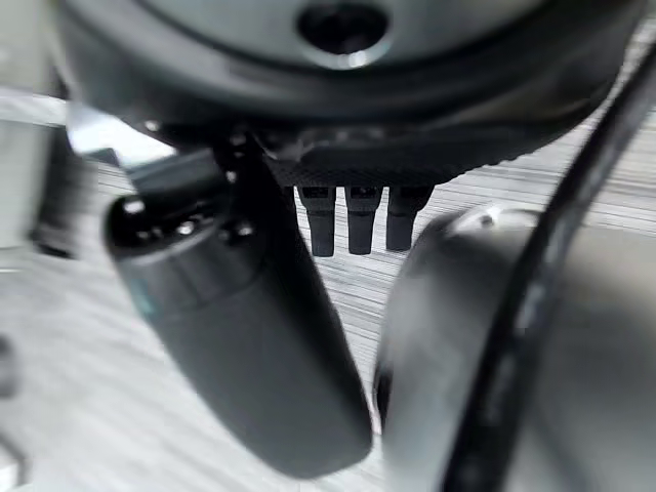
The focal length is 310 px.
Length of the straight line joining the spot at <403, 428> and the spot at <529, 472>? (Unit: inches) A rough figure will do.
2 in.
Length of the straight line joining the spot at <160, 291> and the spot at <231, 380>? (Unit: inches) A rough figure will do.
1 in.
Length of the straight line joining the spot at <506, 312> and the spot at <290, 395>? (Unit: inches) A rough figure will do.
2 in.
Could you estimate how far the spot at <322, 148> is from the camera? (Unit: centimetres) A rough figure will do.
6 cm.
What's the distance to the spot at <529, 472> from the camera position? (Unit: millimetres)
70 mm.
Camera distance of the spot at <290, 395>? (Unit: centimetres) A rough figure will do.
7 cm.
